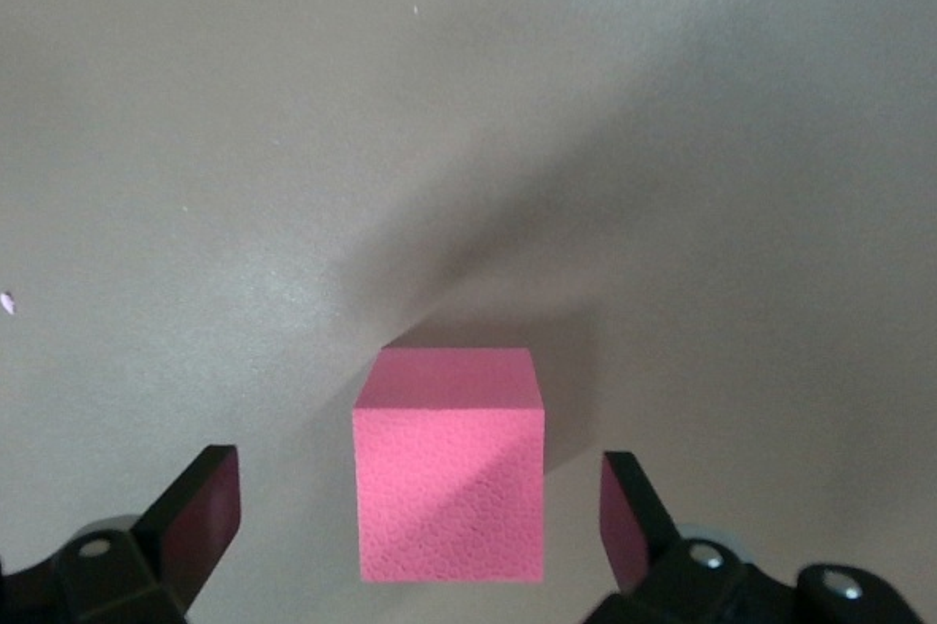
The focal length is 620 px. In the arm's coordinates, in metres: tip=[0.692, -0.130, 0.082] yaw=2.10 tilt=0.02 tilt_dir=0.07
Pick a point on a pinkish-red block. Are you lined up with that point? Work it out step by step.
Pinkish-red block: pixel (450, 467)
Where the gripper would land: (427, 441)
Gap right in the image ≈ 0.007 m
Gap up in the image ≈ -0.009 m
Image right, in the arm's axes = (cos(yaw), sin(yaw)) = (cos(2.10), sin(2.10)) = (-0.505, 0.863)
Image up, in the arm's axes = (-sin(yaw), cos(yaw)) = (-0.863, -0.505)
Move = gap right × image right + gap up × image up = 0.007 × (-0.505, 0.863) + (-0.009) × (-0.863, -0.505) = (0.004, 0.011) m
Target = tip + move = (0.692, -0.130) + (0.004, 0.011) = (0.696, -0.119) m
Length of the move = √(0.004² + 0.011²) = 0.012 m
Lined up (within 0.02 m)? 0.012 < 0.02, so yes
